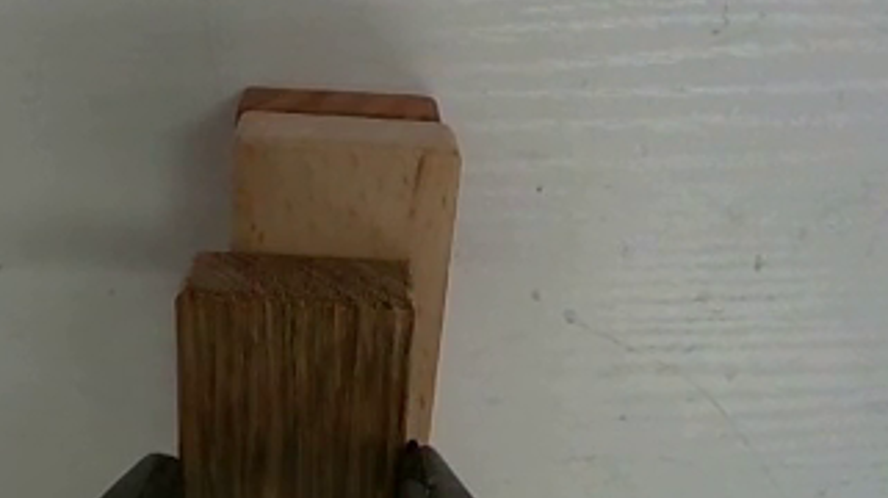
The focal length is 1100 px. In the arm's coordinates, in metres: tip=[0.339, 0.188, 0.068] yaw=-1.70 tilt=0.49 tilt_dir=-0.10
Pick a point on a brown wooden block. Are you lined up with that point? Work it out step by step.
Brown wooden block: pixel (297, 460)
Spot straight below the gripper: (293, 469)
Error right in the image ≈ 0.001 m
Error up in the image ≈ 0.005 m
Image right, in the arm's axes = (cos(yaw), sin(yaw)) = (cos(-1.70), sin(-1.70)) = (-0.129, -0.992)
Image up, in the arm's axes = (-sin(yaw), cos(yaw)) = (0.992, -0.129)
Move = error right · image right + error up · image up = 0.001 · (-0.129, -0.992) + 0.005 · (0.992, -0.129) = (0.005, -0.002) m
Target = tip + move = (0.339, 0.188) + (0.005, -0.002) = (0.344, 0.186) m
Length of the move = √(0.005² + (-0.002)²) = 0.005 m
Lined up (within 0.02 m)? 0.005 < 0.02, so yes
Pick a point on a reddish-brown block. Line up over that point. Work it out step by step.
Reddish-brown block: pixel (336, 103)
Spot straight below the gripper: (293, 469)
Error right in the image ≈ 0.005 m
Error up in the image ≈ 0.043 m
Image right, in the arm's axes = (cos(yaw), sin(yaw)) = (cos(-1.70), sin(-1.70)) = (-0.129, -0.992)
Image up, in the arm's axes = (-sin(yaw), cos(yaw)) = (0.992, -0.129)
Move = error right · image right + error up · image up = 0.005 · (-0.129, -0.992) + 0.043 · (0.992, -0.129) = (0.042, -0.011) m
Target = tip + move = (0.339, 0.188) + (0.042, -0.011) = (0.381, 0.177) m
Length of the move = √(0.042² + (-0.011)²) = 0.043 m
Lined up to begin with (within 0.02 m)? 0.043 ≥ 0.02, so no
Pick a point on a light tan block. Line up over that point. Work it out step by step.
Light tan block: pixel (369, 197)
Spot straight below the gripper: (293, 469)
Error right in the image ≈ 0.010 m
Error up in the image ≈ 0.036 m
Image right, in the arm's axes = (cos(yaw), sin(yaw)) = (cos(-1.70), sin(-1.70)) = (-0.129, -0.992)
Image up, in the arm's axes = (-sin(yaw), cos(yaw)) = (0.992, -0.129)
Move = error right · image right + error up · image up = 0.010 · (-0.129, -0.992) + 0.036 · (0.992, -0.129) = (0.034, -0.015) m
Target = tip + move = (0.339, 0.188) + (0.034, -0.015) = (0.373, 0.173) m
Length of the move = √(0.034² + (-0.015)²) = 0.037 m
Lined up to begin with (within 0.02 m)? 0.037 ≥ 0.02, so no
